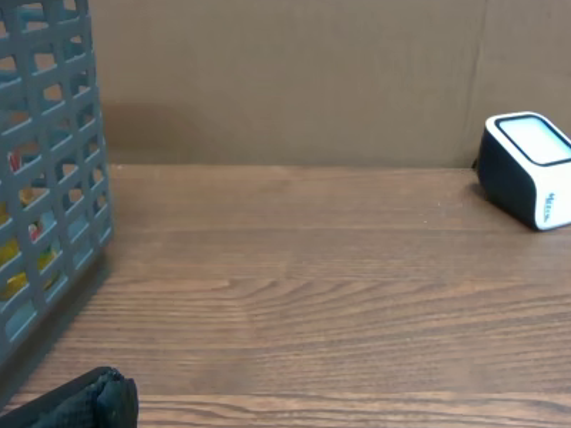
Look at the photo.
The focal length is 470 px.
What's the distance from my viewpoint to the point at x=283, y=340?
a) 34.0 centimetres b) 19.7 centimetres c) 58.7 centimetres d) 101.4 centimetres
a)
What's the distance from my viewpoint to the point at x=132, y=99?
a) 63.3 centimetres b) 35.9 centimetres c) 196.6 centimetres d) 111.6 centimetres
a)
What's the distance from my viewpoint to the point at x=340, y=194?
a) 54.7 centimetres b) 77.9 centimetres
a)
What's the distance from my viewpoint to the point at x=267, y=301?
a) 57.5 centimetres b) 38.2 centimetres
b)
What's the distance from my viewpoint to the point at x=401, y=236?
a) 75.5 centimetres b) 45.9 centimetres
b)
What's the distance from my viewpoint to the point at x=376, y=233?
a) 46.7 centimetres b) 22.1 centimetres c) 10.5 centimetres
a)
